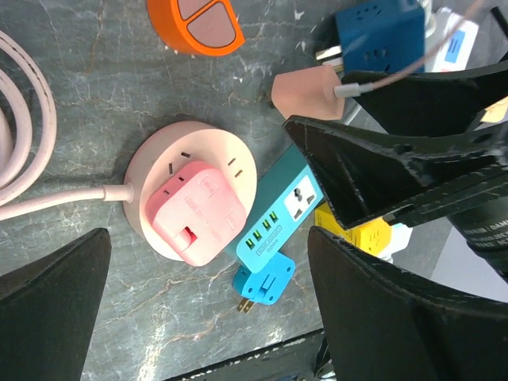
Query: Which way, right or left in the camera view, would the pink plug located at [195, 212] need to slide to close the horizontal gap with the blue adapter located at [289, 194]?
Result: right
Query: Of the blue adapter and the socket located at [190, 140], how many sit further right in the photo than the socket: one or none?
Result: one
